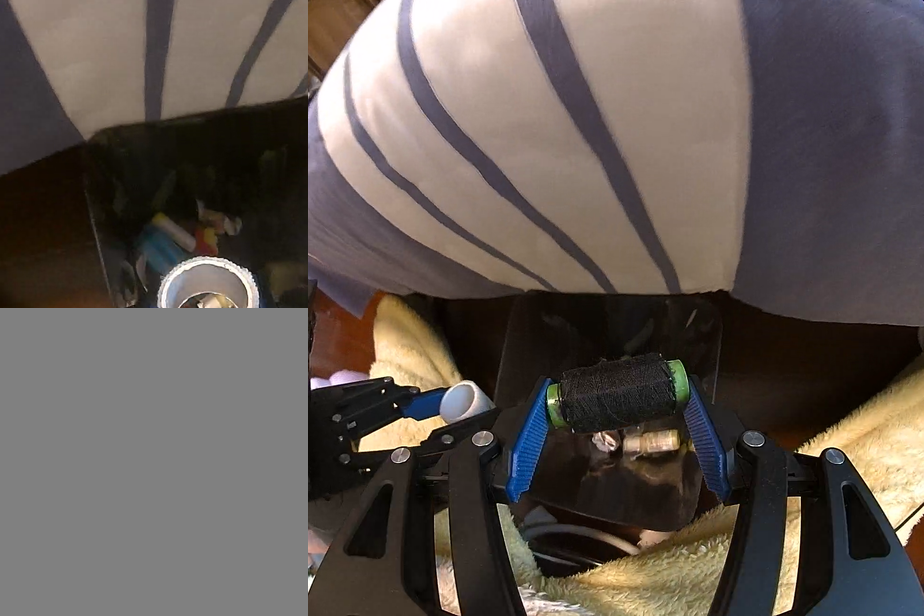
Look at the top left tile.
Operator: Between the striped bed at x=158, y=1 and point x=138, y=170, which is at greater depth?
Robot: Point x=138, y=170.
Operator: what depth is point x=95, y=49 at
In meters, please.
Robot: 0.121 meters.
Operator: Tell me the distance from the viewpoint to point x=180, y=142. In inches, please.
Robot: 8.0 inches.
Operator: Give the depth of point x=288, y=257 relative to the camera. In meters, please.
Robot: 0.184 meters.
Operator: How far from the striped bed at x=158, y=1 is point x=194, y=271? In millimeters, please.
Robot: 96 millimeters.
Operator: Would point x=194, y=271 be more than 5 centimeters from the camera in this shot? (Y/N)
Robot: Y.
